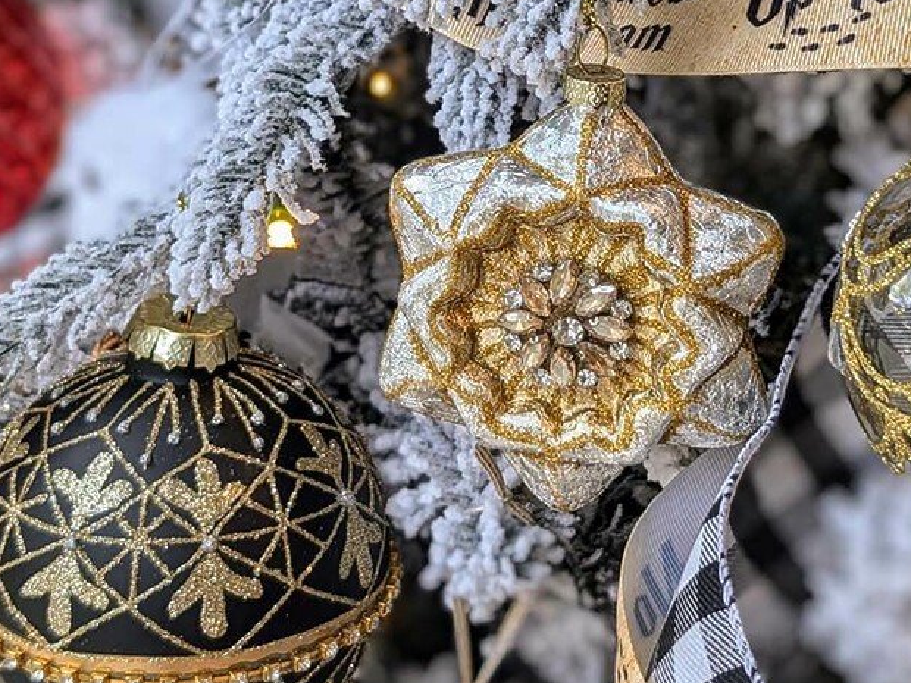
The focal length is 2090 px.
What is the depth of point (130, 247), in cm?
44.8
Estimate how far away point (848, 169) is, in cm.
56.8
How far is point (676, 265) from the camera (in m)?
0.428
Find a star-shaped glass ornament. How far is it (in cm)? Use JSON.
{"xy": [576, 298], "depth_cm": 43.4}
